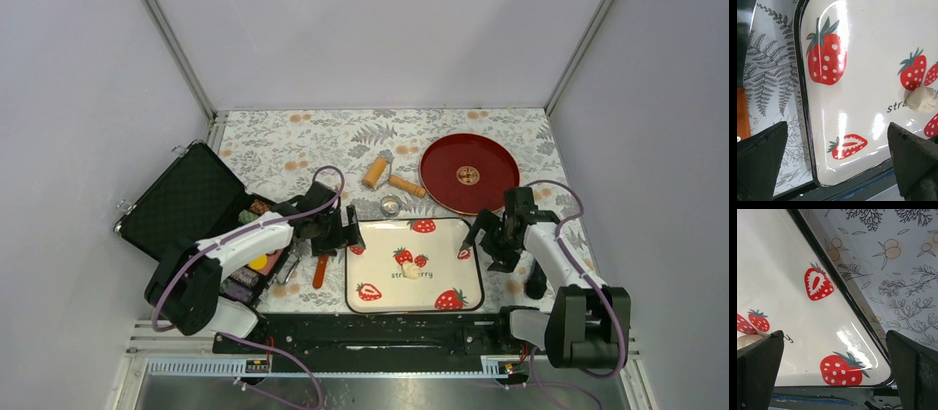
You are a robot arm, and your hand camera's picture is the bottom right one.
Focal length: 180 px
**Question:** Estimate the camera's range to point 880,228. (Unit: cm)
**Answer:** 12.6

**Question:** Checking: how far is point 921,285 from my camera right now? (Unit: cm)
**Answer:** 14.5

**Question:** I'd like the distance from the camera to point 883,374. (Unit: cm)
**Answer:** 23.4

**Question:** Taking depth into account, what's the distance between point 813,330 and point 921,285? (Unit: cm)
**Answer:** 13.0

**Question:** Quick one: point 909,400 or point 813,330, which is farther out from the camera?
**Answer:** point 813,330

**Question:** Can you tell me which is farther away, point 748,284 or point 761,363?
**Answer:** point 748,284

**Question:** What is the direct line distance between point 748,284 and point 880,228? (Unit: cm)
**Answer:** 15.2

